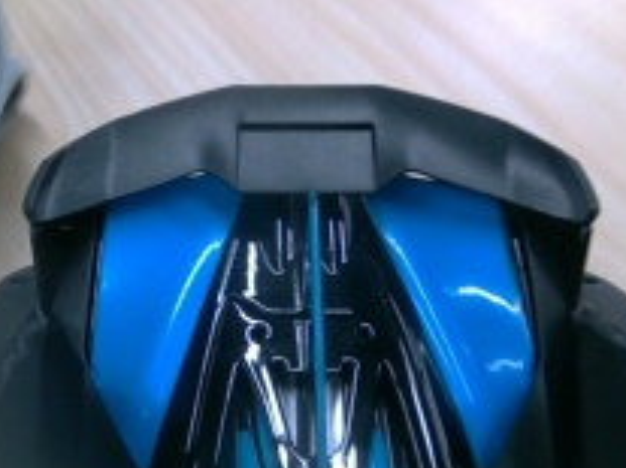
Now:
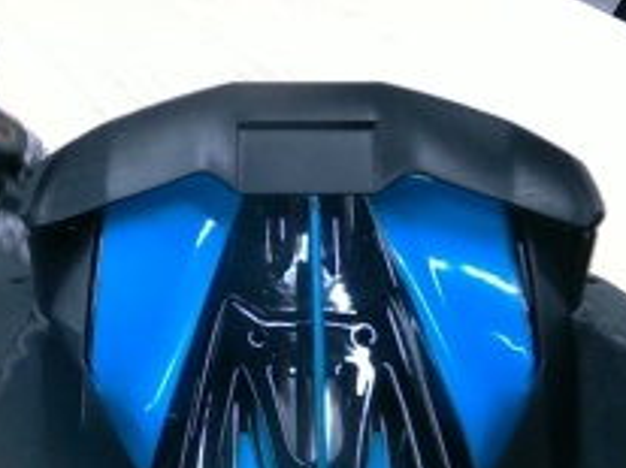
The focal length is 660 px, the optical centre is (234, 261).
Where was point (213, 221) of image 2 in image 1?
moved
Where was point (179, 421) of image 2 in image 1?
moved
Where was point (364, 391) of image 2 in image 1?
moved
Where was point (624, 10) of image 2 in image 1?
out of view
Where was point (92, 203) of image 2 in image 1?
moved
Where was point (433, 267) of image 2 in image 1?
moved
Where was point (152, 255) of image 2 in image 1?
moved
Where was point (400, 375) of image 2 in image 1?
moved
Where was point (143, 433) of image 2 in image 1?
moved
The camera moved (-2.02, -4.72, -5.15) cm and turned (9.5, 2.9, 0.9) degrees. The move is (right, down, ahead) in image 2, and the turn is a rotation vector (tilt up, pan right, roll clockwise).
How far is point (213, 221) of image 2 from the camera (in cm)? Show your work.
In image 1: it moved, so can't triangulate
Depth by eye ≈ 7.6 cm
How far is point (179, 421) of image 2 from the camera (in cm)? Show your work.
In image 1: it moved, so can't triangulate
Depth by eye ≈ 7.4 cm
